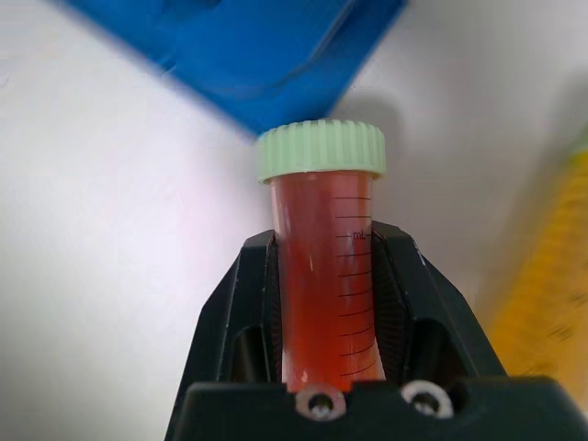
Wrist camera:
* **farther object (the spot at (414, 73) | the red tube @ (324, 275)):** The spot at (414, 73)
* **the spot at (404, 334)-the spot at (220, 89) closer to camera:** The spot at (404, 334)
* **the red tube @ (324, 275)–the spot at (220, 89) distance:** 69 mm
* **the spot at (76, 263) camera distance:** 120 mm
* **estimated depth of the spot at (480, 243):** 111 mm
